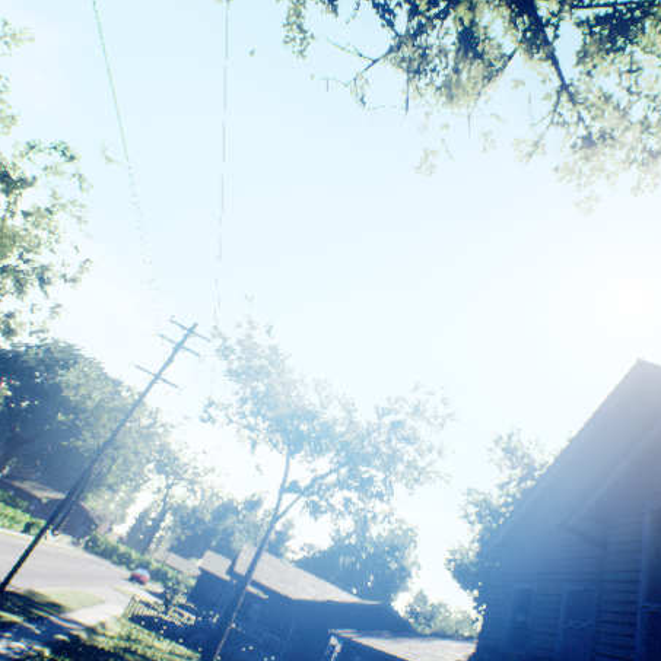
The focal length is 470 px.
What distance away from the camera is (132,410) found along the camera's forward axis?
1920 cm

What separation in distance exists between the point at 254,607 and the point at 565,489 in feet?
208

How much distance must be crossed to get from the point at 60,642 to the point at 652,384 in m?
17.8

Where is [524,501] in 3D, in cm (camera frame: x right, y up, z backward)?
(549, -484, -1244)

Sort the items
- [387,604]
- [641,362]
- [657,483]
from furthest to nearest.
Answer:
[387,604], [641,362], [657,483]

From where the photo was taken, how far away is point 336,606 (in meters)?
30.6

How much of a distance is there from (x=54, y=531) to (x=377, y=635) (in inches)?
2191

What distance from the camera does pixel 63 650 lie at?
13.3 m

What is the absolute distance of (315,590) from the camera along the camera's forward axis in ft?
108

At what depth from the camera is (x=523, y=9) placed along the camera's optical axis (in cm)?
809

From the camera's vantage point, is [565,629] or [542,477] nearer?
[565,629]

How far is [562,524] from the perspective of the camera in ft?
28.0

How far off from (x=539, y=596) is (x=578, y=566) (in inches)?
54.8

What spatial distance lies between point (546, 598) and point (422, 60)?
13.3 metres

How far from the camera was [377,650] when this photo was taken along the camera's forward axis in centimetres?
1442

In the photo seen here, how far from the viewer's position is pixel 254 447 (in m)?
28.6

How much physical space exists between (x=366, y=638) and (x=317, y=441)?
1510 cm

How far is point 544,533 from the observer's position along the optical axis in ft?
37.9

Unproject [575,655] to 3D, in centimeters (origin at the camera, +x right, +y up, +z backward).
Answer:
(687, -911, -1195)

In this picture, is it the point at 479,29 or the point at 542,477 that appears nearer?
the point at 479,29

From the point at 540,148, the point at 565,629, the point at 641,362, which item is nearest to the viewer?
the point at 565,629

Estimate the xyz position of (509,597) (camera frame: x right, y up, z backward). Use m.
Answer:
(4.77, -7.08, -11.52)
